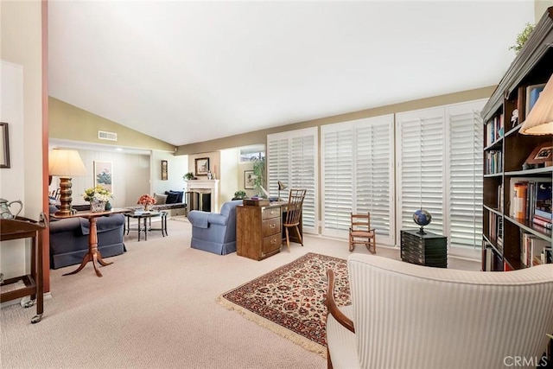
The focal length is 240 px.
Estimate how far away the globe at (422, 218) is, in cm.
313.4
